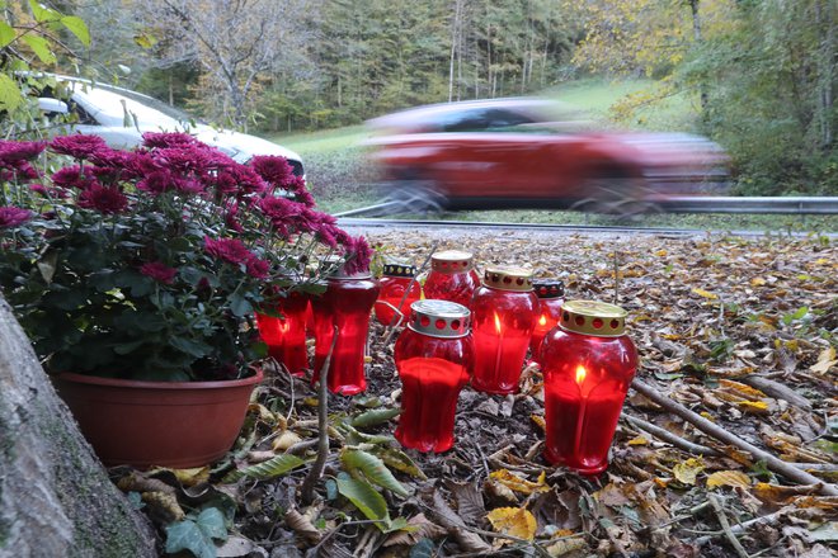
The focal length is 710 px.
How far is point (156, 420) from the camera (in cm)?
70.6
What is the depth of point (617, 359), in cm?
80.7
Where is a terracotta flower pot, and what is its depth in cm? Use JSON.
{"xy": [156, 419], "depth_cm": 70.6}
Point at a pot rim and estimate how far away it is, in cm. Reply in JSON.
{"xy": [160, 383], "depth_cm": 69.3}
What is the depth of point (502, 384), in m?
1.051
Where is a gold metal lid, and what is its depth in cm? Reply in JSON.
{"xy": [593, 318], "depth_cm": 80.0}
